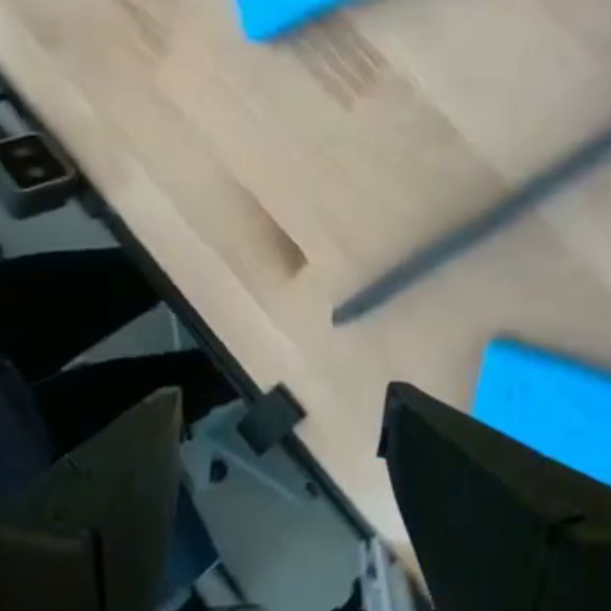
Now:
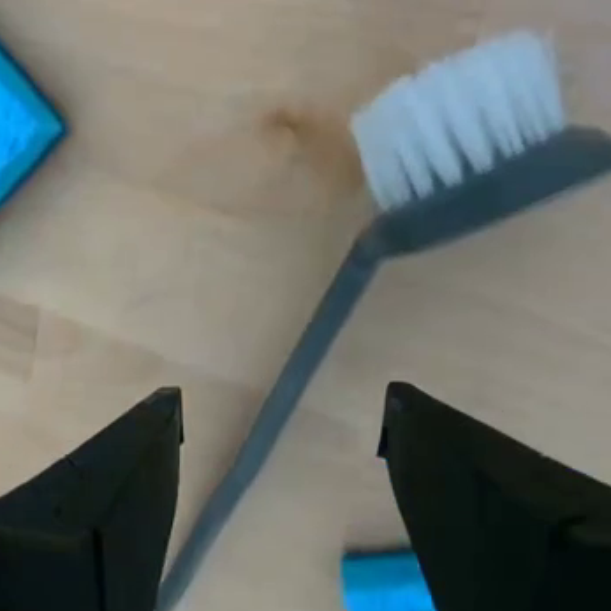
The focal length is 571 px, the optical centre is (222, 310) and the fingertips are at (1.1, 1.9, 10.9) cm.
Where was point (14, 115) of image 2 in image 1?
out of view
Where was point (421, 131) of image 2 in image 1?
out of view
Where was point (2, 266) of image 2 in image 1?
[377, 21]
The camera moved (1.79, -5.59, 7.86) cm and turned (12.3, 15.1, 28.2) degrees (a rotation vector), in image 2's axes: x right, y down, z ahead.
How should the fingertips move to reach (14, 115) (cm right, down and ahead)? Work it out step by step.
Same point in image 1: out of view, so can't triangulate
Depth by eye ≈ 13.4 cm
Right of the camera = (x - centre x) × depth / focal length = (14 - 222) × 13.4 / 571 = -4.9 cm
Down from the camera = (y - centre y) × depth / focal length = (115 - 310) × 13.4 / 571 = -4.6 cm
Offset = (right, down, depth) - fingertips = (-4.9, -4.6, 13.4) - (1.1, 1.9, 10.9) = (-6.0, -6.5, 2.5) cm
Would closing now pinch that exact spot? no
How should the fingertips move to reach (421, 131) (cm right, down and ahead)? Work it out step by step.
Same point in image 1: out of view, so can't triangulate
Depth by eye ≈ 10.0 cm
Right of the camera = (x - centre x) × depth / focal length = (421 - 222) × 10.0 / 571 = 3.5 cm
Down from the camera = (y - centre y) × depth / focal length = (131 - 310) × 10.0 / 571 = -3.1 cm
Offset = (right, down, depth) - fingertips = (3.5, -3.1, 10.0) - (1.1, 1.9, 10.9) = (2.4, -5.0, -0.9) cm
Would closing now pinch that exact spot? no
